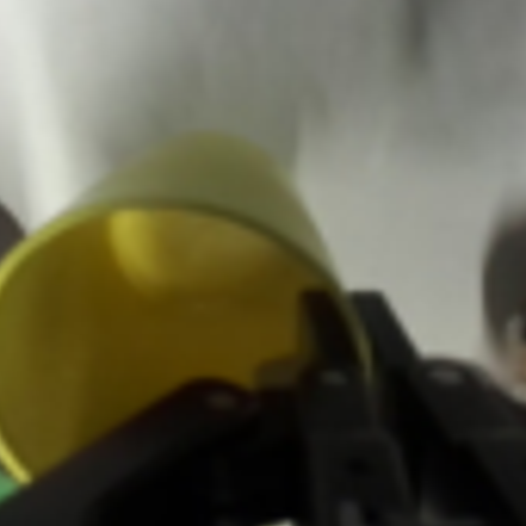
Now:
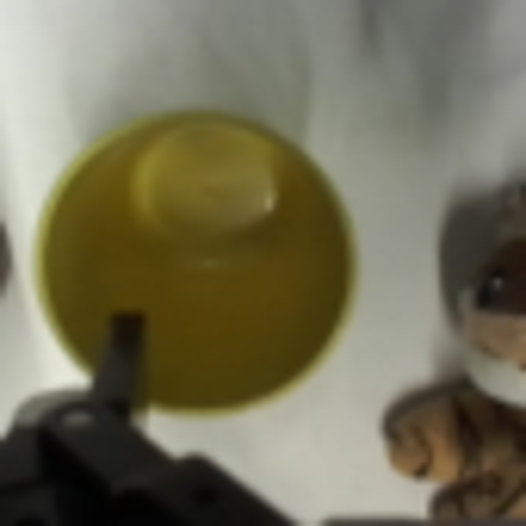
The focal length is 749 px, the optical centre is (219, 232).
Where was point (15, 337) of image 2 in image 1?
hidden
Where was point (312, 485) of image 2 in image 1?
hidden
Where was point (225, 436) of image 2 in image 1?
hidden
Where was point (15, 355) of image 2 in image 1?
hidden
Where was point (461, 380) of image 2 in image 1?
hidden
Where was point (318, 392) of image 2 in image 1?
hidden
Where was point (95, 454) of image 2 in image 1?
on the gripper
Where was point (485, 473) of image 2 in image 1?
out of view
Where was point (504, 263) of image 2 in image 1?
out of view
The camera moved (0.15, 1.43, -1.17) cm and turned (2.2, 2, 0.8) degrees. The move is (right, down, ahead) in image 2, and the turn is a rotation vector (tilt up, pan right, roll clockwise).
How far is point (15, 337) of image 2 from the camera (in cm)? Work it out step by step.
Match in image 1: hidden, so can't triangulate
Estimated depth ≈ 27.7 cm
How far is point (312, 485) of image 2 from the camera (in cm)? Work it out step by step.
Match in image 1: hidden, so can't triangulate
Estimated depth ≈ 28.5 cm
